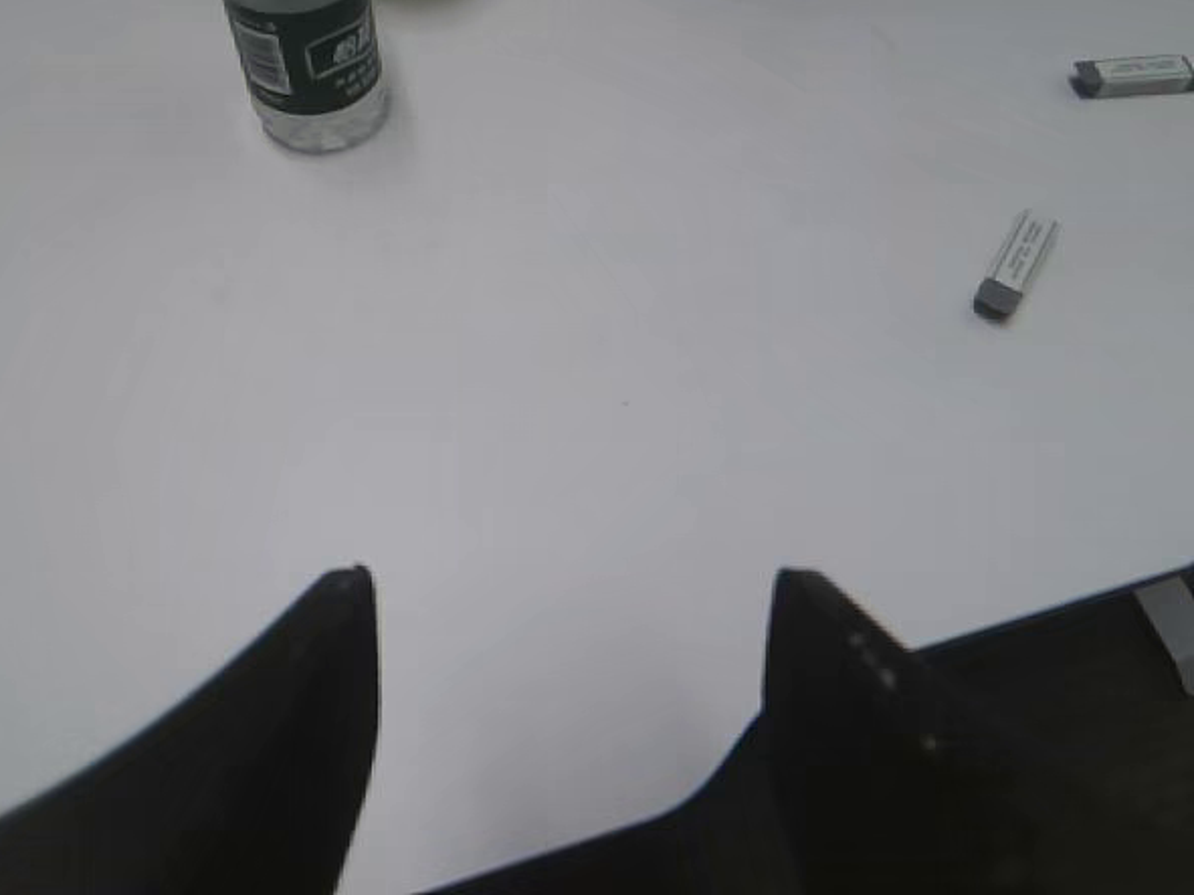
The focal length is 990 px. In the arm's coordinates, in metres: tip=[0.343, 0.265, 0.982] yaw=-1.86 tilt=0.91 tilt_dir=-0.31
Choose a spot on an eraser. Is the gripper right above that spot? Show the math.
Eraser: pixel (1035, 233)
Spot straight below the gripper: (533, 843)
Offset right in the picture: about 0.204 m
Offset up in the picture: about 0.234 m
Picture right, in the arm's axes = (cos(yaw), sin(yaw)) = (cos(-1.86), sin(-1.86)) = (-0.285, -0.958)
Picture up, in the arm's axes = (-sin(yaw), cos(yaw)) = (0.958, -0.285)
Move = offset right * picture right + offset up * picture up = 0.204 * (-0.285, -0.958) + 0.234 * (0.958, -0.285) = (0.166, -0.262) m
New position = tip + move = (0.343, 0.265) + (0.166, -0.262) = (0.509, 0.003) m
Distance to move = sqrt(0.166^2 + (-0.262)^2) = 0.310 m
Lined up (within 0.02 m)? 0.310 >= 0.02, so no
